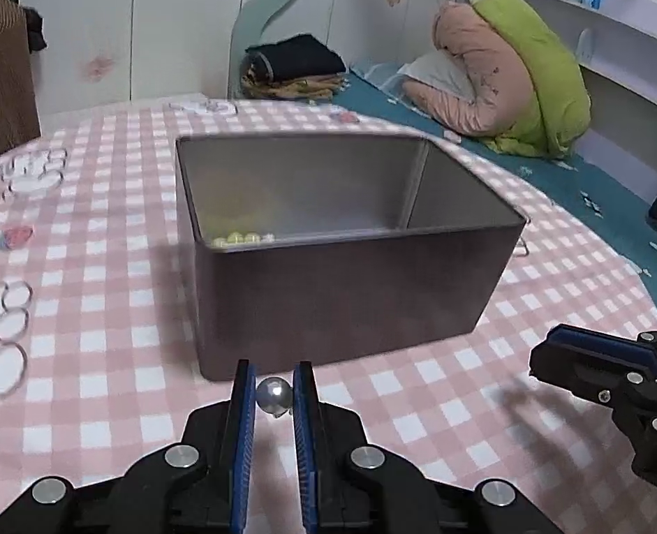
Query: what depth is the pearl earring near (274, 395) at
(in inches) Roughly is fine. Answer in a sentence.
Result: That's 5 in.
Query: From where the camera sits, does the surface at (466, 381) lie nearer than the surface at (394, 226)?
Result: yes
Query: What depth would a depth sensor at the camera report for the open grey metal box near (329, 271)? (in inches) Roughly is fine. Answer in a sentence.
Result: It's roughly 6 in from the lens.
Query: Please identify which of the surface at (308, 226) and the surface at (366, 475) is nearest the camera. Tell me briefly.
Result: Closer: the surface at (366, 475)
